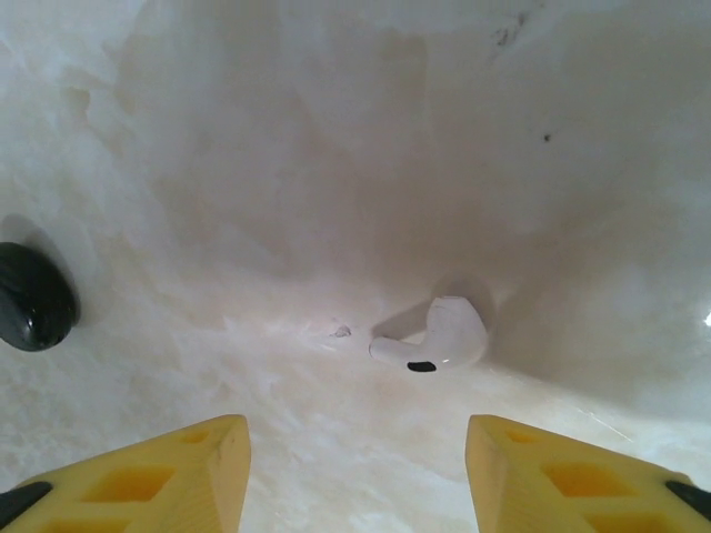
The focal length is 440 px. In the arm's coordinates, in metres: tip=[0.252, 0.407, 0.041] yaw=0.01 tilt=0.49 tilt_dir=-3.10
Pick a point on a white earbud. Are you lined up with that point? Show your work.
White earbud: pixel (433, 339)
Where the gripper would land: (408, 361)
Error right in the picture ≈ 0.006 m
Error up in the picture ≈ 0.009 m
Picture right, in the arm's axes = (cos(yaw), sin(yaw)) = (cos(0.01), sin(0.01)) = (1.000, 0.010)
Picture up, in the arm's axes = (-sin(yaw), cos(yaw)) = (-0.010, 1.000)
Move = error right × picture right + error up × picture up = 0.006 × (1.000, 0.010) + 0.009 × (-0.010, 1.000) = (0.006, 0.009) m
Target = tip + move = (0.252, 0.407) + (0.006, 0.009) = (0.258, 0.416) m
Distance to move = √(0.006² + 0.009²) = 0.011 m
Lined up (within 0.02 m)? 0.011 < 0.02, so yes
